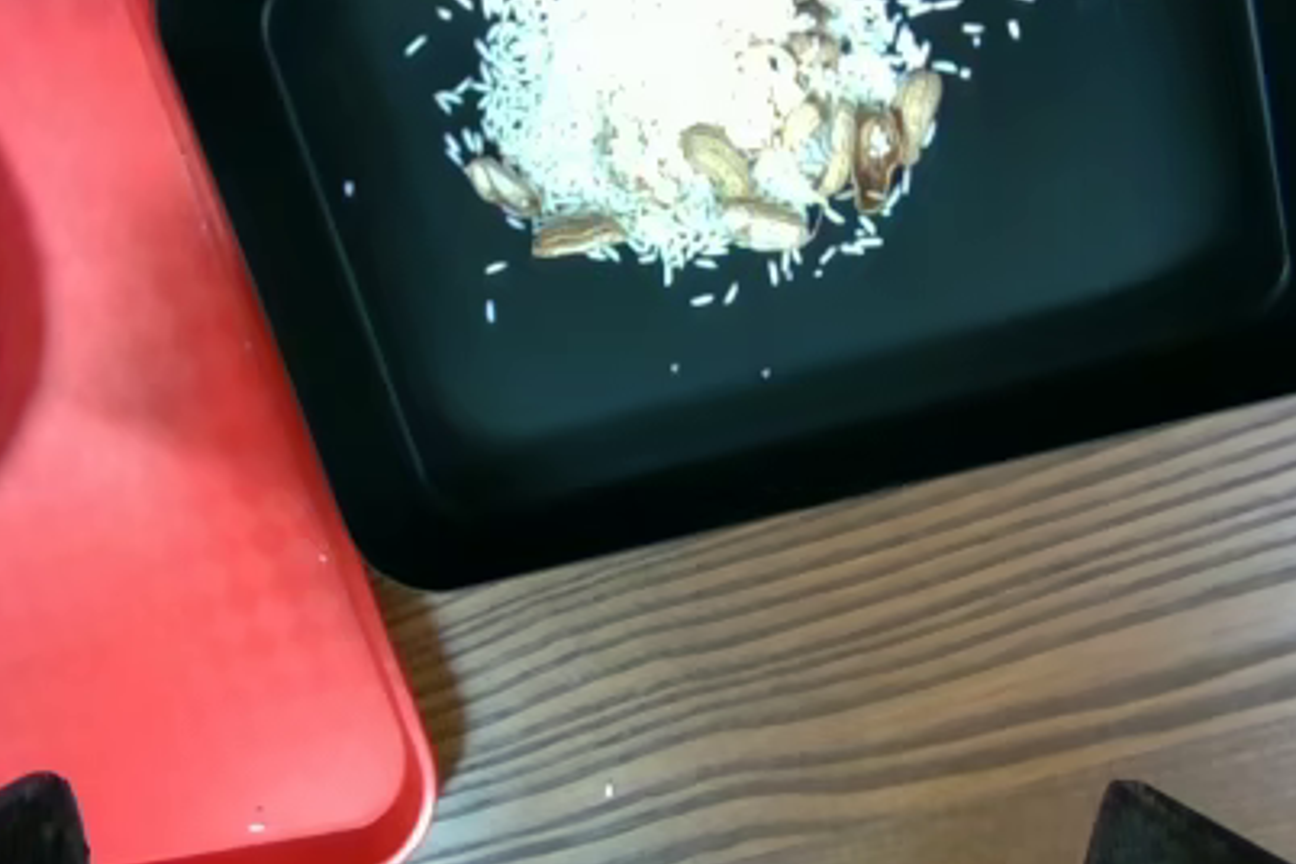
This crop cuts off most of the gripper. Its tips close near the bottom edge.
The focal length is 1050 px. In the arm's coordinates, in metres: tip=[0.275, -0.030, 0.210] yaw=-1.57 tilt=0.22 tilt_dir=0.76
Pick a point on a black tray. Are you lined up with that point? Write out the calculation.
Black tray: pixel (1149, 265)
Spot straight below the gripper: (700, 366)
Error right in the image ≈ 0.116 m
Error up in the image ≈ 0.032 m
Image right, in the arm's axes = (cos(yaw), sin(yaw)) = (cos(-1.57), sin(-1.57)) = (0.001, -1.000)
Image up, in the arm's axes = (-sin(yaw), cos(yaw)) = (1.000, 0.001)
Move = error right × image right + error up × image up = 0.116 × (0.001, -1.000) + 0.032 × (1.000, 0.001) = (0.032, -0.116) m
Target = tip + move = (0.275, -0.030) + (0.032, -0.116) = (0.307, -0.146) m
Length of the move = √(0.032² + (-0.116)²) = 0.120 m
Lined up (within 0.02 m)? 0.120 ≥ 0.02, so no
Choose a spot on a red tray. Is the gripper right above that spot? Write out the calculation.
Red tray: pixel (101, 627)
Spot straight below the gripper: (700, 366)
Error right in the image ≈ -0.207 m
Error up in the image ≈ -0.103 m
Image right, in the arm's axes = (cos(yaw), sin(yaw)) = (cos(-1.57), sin(-1.57)) = (0.001, -1.000)
Image up, in the arm's axes = (-sin(yaw), cos(yaw)) = (1.000, 0.001)
Move = error right × image right + error up × image up = -0.207 × (0.001, -1.000) + (-0.103) × (1.000, 0.001) = (-0.103, 0.207) m
Target = tip + move = (0.275, -0.030) + (-0.103, 0.207) = (0.172, 0.177) m
Length of the move = √((-0.103)² + 0.207²) = 0.231 m
Lined up (within 0.02 m)? 0.231 ≥ 0.02, so no
